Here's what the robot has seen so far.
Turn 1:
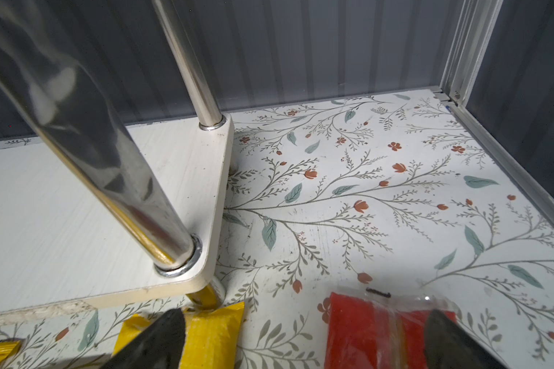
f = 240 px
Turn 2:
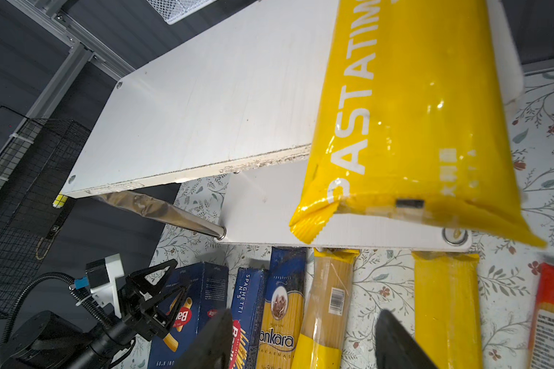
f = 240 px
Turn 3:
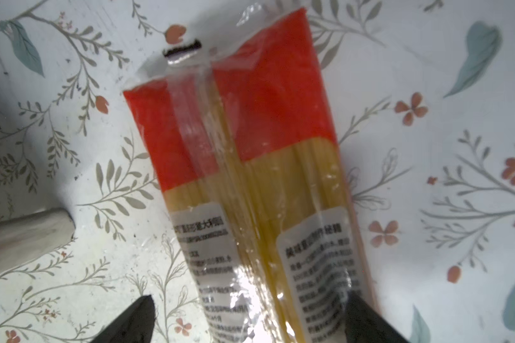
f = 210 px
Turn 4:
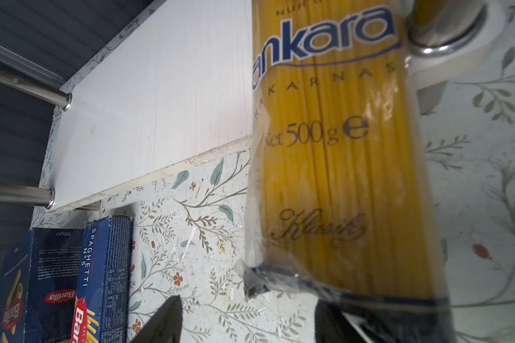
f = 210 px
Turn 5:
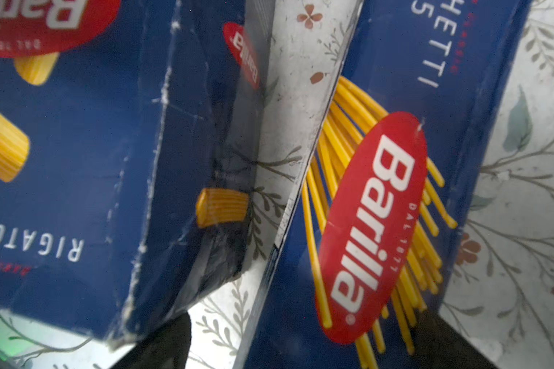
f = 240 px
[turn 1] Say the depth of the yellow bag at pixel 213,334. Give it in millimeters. Roughly 169 mm.
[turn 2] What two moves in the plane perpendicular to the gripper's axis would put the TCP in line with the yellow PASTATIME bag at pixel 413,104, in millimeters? 45 mm to the right and 71 mm up.
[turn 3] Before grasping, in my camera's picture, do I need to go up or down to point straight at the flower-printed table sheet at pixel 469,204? Up, toward the flower-printed table sheet at pixel 469,204.
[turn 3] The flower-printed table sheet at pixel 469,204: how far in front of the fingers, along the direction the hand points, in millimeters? 19 mm forward.
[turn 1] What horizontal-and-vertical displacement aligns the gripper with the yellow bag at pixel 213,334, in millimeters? Approximately 61 mm to the left and 75 mm down.
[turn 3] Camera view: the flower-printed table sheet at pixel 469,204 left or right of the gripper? Confirmed: right.
